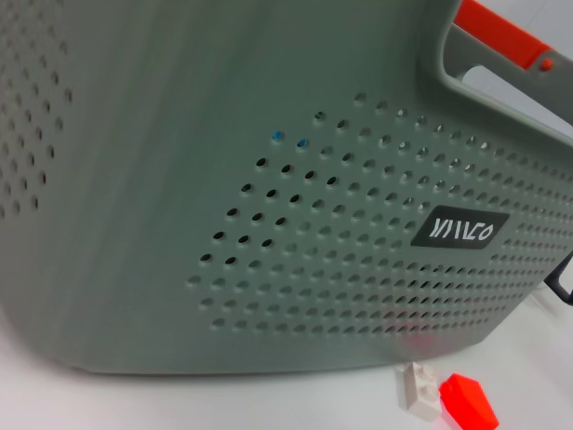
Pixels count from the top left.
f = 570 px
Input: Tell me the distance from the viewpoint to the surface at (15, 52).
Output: 20.3 centimetres
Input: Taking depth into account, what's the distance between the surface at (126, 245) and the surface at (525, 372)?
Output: 34.2 centimetres
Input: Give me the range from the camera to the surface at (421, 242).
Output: 24.4 centimetres
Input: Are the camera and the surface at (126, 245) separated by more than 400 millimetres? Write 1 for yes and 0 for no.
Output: 0
